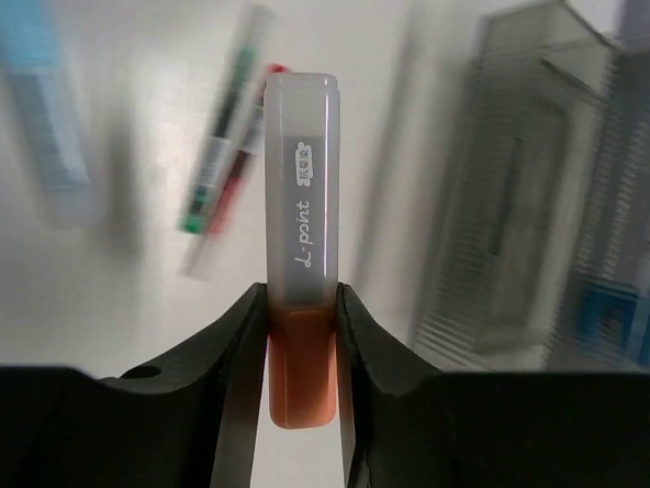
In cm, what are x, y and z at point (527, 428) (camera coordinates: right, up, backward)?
(1.5, -1.3, -3.1)

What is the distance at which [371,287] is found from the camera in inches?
13.76

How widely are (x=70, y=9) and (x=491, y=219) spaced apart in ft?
0.899

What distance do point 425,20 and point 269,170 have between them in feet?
0.888

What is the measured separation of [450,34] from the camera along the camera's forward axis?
0.348 m

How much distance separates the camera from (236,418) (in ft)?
0.283

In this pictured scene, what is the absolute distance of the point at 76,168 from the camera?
21.6cm

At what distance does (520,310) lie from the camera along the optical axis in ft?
1.083

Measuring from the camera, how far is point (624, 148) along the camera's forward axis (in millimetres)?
271

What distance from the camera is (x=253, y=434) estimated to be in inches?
4.33

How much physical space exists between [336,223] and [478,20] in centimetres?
32.1

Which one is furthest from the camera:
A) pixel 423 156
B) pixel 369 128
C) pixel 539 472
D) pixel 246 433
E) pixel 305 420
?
pixel 423 156

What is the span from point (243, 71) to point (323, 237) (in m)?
0.170

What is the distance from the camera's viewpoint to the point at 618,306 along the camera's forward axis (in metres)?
0.278

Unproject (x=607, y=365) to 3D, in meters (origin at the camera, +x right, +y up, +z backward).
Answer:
(0.190, -0.081, -0.287)

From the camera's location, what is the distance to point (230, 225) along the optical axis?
0.271 m

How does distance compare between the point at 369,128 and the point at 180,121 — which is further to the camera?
the point at 369,128

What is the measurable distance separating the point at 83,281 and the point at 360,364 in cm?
20.1

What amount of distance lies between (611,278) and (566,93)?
133 mm

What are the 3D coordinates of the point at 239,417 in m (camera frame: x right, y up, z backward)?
(-0.018, -0.036, -0.089)

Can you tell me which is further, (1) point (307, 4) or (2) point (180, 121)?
(1) point (307, 4)

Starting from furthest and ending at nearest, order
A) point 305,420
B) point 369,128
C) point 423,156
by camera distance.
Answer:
point 423,156 → point 369,128 → point 305,420
